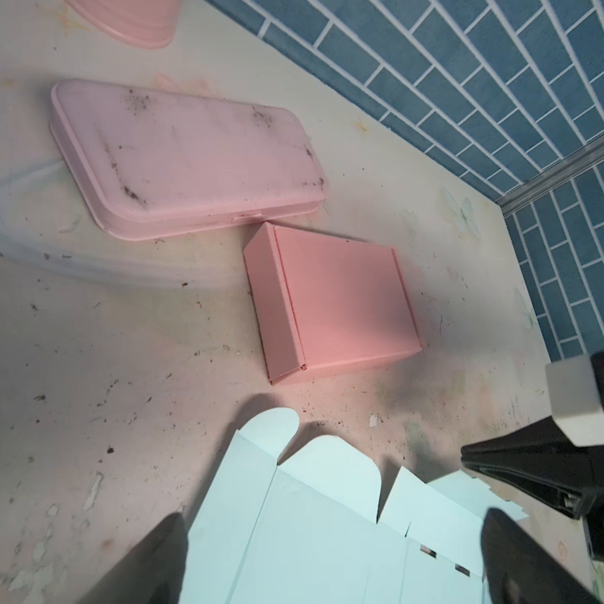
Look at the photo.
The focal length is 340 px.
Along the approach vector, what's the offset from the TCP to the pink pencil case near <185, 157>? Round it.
20 centimetres forward.
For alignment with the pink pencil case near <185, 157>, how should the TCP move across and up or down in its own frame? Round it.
The gripper should go 10 centimetres to the left and 8 centimetres up.
